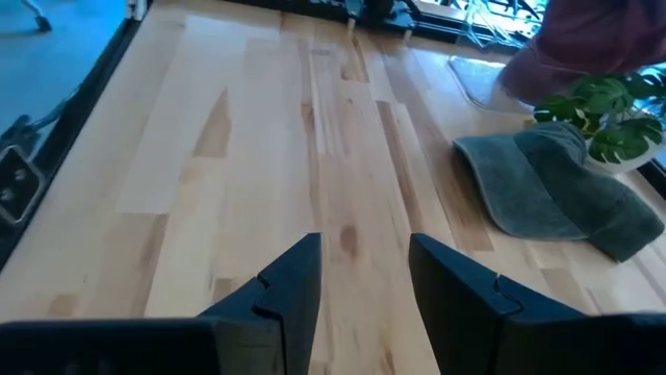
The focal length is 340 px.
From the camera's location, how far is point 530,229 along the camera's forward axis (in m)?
0.355

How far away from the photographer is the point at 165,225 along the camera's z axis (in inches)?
11.06

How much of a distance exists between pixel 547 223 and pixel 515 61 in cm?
31.8

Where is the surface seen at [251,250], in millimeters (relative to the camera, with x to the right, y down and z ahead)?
(-72, 51, 283)

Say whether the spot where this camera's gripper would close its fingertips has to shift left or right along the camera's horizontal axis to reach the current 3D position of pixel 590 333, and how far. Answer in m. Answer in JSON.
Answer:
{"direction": "right", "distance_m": 0.021}

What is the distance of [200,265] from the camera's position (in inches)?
10.46

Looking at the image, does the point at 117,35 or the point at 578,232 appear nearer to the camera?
the point at 578,232

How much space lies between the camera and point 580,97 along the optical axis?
44.5cm

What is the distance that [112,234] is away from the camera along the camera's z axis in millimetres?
266

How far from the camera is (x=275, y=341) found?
5.3 centimetres

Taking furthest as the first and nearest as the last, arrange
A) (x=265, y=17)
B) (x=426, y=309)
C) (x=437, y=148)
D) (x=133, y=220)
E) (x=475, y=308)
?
(x=265, y=17) > (x=437, y=148) > (x=133, y=220) > (x=426, y=309) > (x=475, y=308)

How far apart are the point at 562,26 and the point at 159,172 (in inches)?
22.97

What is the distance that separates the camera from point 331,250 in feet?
0.982

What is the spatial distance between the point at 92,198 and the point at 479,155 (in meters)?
0.380

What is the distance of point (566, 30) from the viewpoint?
492 mm

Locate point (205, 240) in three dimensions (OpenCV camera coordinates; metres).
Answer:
(-0.110, 0.042, 0.280)

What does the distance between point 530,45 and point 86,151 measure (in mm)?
621

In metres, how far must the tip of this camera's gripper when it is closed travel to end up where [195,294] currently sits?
0.193

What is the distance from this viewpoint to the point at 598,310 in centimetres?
32.0

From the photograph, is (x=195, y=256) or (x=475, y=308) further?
(x=195, y=256)

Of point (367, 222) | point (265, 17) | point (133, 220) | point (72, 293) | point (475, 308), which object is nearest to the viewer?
point (475, 308)

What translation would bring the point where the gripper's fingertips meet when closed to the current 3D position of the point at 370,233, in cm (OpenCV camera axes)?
(2.2, 2.4, 21.0)

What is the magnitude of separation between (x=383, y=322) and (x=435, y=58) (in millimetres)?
494

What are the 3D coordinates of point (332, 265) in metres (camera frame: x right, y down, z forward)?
(-0.004, 0.065, 0.290)

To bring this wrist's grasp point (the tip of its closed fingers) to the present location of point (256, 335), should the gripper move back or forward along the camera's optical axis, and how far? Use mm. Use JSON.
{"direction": "back", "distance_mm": 65}

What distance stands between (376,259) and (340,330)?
0.072 meters

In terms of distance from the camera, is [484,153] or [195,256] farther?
[484,153]
